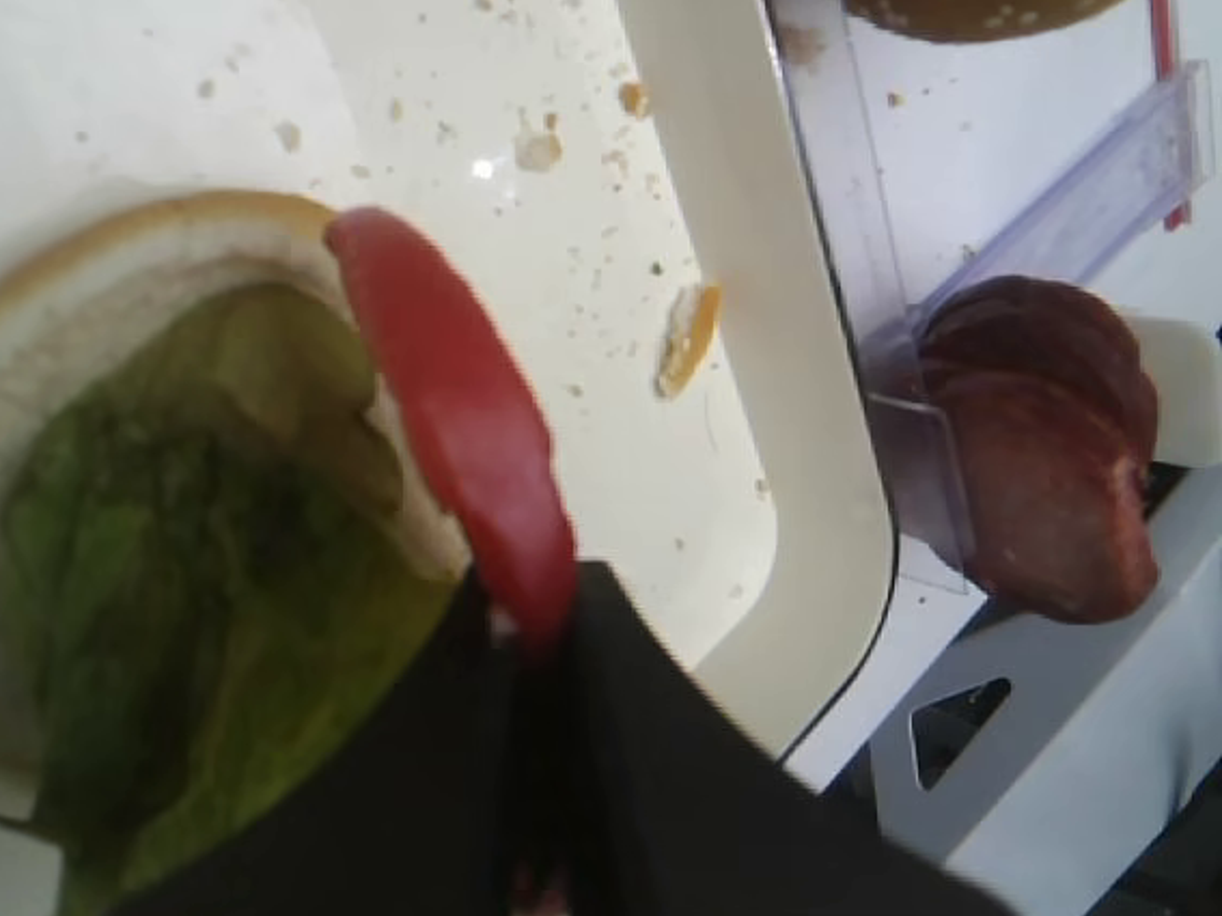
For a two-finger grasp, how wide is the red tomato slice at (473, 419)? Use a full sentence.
The estimated width of the red tomato slice at (473, 419) is 0.5 in.
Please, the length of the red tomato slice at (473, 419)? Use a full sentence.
Taking its longest dimension, the red tomato slice at (473, 419) measures about 1.8 in.
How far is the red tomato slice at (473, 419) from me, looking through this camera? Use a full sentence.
The red tomato slice at (473, 419) has a depth from the camera of 3.7 in.
